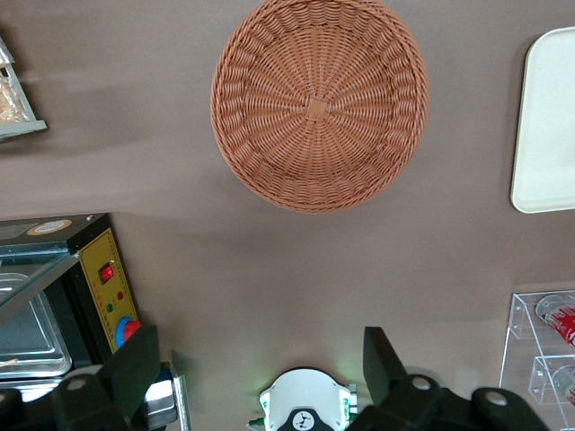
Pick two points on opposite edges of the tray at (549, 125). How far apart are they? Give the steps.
Physical size ≈ 26.3 cm
Edges: (542, 35), (542, 212)
Apparent size = 212 - 35 = 177 px
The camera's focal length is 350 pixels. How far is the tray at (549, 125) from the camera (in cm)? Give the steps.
Depth = focal length × physical size / apparent size = 350 × 26.3 / 177 = 52.0 cm
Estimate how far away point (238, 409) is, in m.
0.754
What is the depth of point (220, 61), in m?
0.448
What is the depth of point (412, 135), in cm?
47.5
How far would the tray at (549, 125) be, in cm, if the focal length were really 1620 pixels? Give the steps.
Depth = focal length × physical size / apparent size = 1620 × 26.3 / 177 = 240.7 cm
